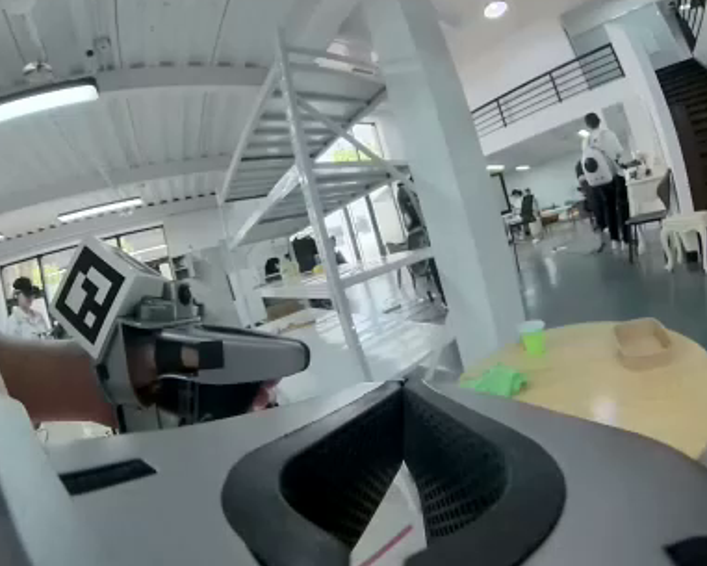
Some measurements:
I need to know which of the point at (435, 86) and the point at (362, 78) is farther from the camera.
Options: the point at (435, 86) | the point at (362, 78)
the point at (362, 78)
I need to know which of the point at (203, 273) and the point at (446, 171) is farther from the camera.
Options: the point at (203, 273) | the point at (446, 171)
the point at (203, 273)
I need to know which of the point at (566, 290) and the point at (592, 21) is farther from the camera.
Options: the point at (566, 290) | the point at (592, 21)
the point at (592, 21)
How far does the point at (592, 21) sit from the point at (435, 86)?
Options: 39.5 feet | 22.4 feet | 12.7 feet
22.4 feet
